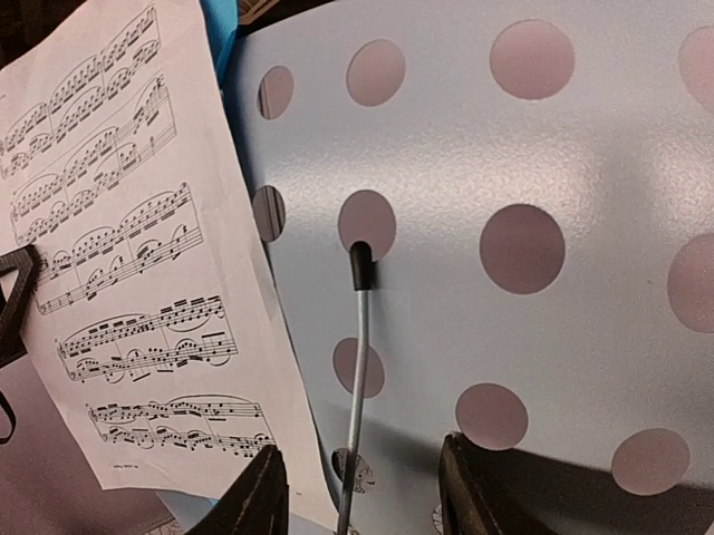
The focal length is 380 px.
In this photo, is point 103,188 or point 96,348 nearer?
point 103,188

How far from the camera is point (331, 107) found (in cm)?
9.3

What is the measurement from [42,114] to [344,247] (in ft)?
0.636

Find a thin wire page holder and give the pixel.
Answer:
(360, 347)

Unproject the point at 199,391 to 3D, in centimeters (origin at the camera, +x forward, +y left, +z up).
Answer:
(15.1, 7.0, -5.6)

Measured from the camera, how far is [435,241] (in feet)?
0.272

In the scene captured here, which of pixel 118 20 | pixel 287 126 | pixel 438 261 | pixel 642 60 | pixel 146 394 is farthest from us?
pixel 146 394

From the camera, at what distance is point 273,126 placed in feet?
0.351

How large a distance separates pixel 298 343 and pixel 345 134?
0.065 metres

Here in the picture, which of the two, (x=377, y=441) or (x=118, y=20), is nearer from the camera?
(x=377, y=441)

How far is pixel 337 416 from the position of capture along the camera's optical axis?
0.376ft

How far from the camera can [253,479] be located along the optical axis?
0.070m

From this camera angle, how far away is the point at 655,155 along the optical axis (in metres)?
0.050

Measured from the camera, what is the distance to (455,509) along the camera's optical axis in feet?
0.216

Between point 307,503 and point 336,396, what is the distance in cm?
6.6

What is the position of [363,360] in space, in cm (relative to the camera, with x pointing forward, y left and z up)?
(9.8, -0.1, -2.5)

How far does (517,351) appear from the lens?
0.074 metres

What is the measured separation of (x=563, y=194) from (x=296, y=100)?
75mm
